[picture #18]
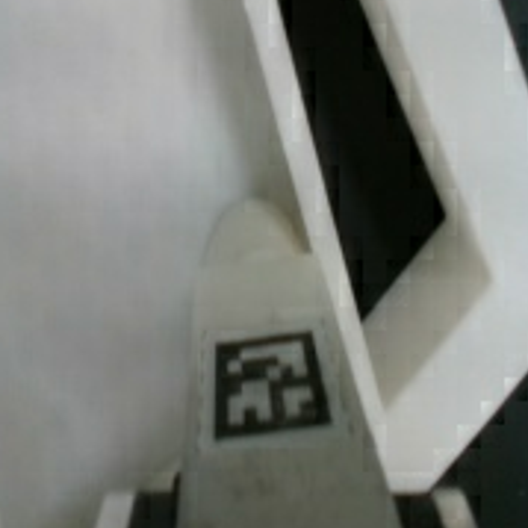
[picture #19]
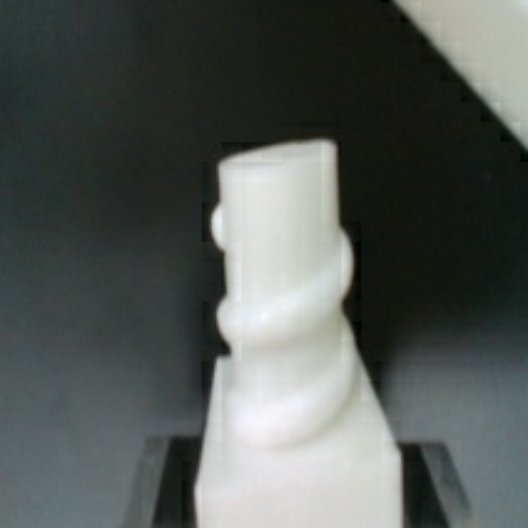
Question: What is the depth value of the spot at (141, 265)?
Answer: 10.3 cm

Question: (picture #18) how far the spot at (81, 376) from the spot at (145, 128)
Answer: 4.5 cm

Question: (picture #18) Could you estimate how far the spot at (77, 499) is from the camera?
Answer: 13.6 cm

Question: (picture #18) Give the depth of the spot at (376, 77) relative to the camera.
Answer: 13.5 cm

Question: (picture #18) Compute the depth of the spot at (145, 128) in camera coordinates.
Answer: 11.8 cm

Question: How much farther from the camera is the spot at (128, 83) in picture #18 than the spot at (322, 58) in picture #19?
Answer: 2.0 cm

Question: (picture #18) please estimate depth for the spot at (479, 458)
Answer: 16.5 cm

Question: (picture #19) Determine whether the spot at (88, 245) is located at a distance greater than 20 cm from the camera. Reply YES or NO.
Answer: NO

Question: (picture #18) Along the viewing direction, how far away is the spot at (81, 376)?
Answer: 13.0 cm

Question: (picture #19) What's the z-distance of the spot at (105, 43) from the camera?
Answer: 9.7 cm

